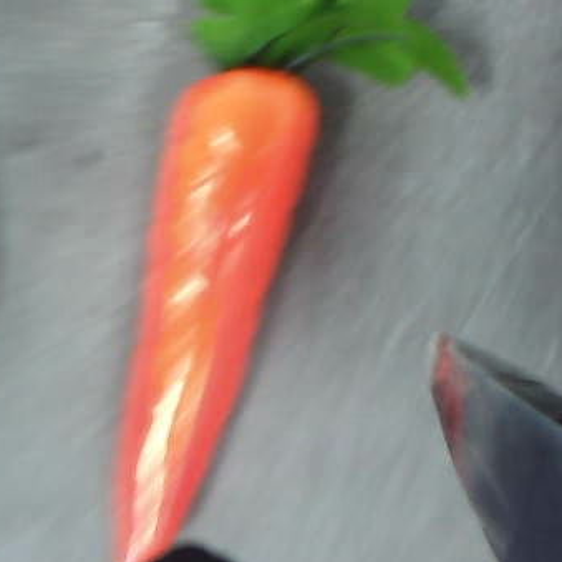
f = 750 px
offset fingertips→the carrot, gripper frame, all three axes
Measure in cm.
2 cm right / 2 cm up / 8 cm forward

